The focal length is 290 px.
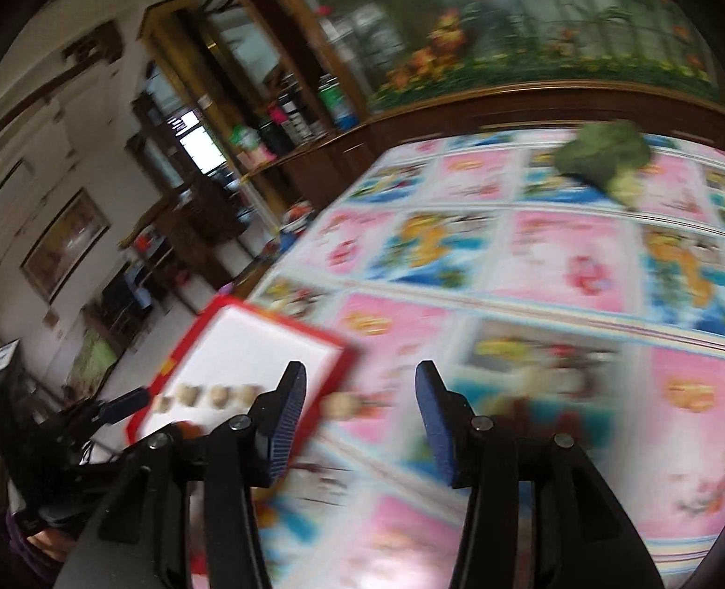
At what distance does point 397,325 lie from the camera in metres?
0.25

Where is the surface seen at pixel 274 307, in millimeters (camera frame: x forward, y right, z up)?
(357, -112, -16)

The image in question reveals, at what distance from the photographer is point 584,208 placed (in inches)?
9.04

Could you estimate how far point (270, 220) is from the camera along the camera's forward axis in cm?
214.2

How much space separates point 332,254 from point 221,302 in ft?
0.59

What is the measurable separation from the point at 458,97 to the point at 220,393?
48.14 inches

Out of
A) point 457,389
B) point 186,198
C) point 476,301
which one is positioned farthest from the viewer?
point 186,198

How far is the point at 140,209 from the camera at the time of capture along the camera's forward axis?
11.666 ft

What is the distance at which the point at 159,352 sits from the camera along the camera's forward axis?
2.43 metres

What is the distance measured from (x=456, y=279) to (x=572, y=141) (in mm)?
231

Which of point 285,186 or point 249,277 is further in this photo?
point 285,186

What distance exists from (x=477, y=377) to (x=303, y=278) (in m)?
0.26

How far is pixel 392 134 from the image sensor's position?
1.23 meters

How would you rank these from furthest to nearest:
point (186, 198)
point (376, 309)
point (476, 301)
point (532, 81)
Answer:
point (186, 198)
point (532, 81)
point (376, 309)
point (476, 301)

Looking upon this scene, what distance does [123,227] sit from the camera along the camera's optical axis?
3.39 m

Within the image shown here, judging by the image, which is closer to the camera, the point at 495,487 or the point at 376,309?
the point at 495,487

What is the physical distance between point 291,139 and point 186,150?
92.72 inches

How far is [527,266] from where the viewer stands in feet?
0.74

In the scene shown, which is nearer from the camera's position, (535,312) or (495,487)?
(495,487)

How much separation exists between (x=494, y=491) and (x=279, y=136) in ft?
5.96

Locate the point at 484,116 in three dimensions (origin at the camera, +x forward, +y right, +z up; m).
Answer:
(0.915, 0.490, 0.715)

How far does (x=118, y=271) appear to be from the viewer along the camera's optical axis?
10.683ft

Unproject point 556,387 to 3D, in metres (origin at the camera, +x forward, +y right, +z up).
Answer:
(0.148, 0.126, -0.060)
